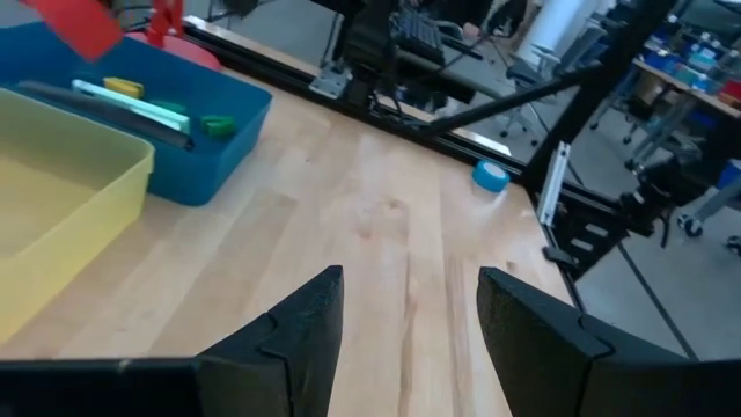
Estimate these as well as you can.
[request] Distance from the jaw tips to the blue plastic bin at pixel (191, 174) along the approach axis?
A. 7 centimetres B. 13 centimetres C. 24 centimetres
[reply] C
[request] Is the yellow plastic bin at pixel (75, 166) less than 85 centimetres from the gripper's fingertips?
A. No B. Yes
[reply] B
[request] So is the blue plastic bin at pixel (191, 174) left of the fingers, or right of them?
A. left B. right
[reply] A
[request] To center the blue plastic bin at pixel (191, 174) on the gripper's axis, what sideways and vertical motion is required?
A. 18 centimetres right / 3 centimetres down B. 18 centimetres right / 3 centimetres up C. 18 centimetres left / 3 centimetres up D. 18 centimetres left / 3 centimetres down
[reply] D
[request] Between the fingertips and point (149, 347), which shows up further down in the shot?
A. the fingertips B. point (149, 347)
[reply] B
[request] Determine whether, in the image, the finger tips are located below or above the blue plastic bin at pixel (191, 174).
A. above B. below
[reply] B
